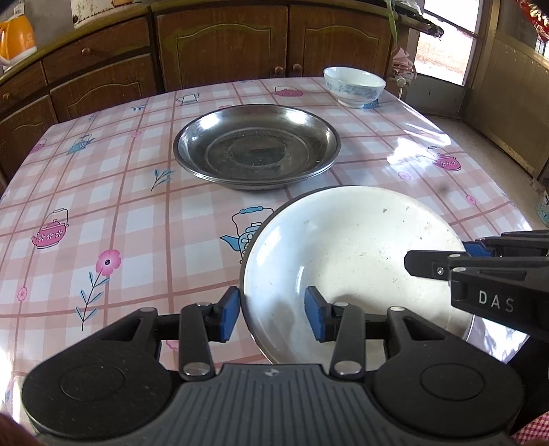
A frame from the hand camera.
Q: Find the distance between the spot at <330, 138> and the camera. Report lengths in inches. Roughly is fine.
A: 12 in
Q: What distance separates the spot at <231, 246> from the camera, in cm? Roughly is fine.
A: 23 cm
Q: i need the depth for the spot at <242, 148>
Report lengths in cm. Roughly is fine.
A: 33 cm
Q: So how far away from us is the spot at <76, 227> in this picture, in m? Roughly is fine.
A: 0.24 m
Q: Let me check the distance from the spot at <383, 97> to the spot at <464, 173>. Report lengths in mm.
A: 273 mm
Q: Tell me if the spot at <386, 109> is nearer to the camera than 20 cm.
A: no
